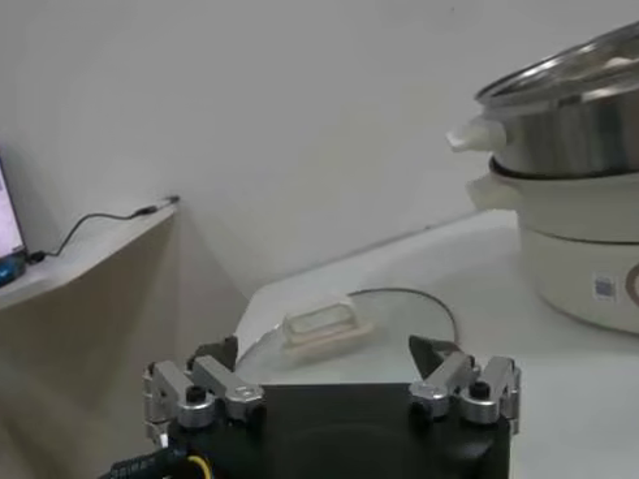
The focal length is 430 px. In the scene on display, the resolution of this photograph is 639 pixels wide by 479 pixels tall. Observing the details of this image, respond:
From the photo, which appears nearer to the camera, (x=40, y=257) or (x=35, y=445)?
(x=40, y=257)

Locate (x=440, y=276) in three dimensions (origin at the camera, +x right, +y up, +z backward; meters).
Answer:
(0.163, -0.050, -0.585)

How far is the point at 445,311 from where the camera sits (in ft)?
1.628

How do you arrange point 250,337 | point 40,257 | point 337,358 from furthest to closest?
1. point 40,257
2. point 250,337
3. point 337,358

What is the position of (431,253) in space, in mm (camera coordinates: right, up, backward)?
(171, -21, -664)

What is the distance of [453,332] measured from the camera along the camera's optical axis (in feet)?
1.496

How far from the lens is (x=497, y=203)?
1.308 ft

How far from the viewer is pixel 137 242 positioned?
0.816 meters

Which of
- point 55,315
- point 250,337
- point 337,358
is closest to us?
point 337,358

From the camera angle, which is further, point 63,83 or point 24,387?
point 24,387

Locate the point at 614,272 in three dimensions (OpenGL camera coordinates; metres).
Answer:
(0.225, -0.025, -0.332)

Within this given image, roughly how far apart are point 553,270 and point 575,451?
15.4 centimetres

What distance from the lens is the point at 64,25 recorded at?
70.2cm

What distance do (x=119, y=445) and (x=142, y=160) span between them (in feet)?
2.263

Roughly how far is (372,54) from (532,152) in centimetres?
41.3

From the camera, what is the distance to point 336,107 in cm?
71.1

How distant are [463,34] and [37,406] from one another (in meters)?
1.176

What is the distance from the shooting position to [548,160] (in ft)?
1.094

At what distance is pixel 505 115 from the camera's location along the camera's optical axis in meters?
0.355

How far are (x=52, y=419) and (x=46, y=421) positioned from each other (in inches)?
0.76

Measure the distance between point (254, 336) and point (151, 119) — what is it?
16.66 inches

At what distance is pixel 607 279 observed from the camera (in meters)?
0.339

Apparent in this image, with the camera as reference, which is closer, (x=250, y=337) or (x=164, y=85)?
(x=250, y=337)
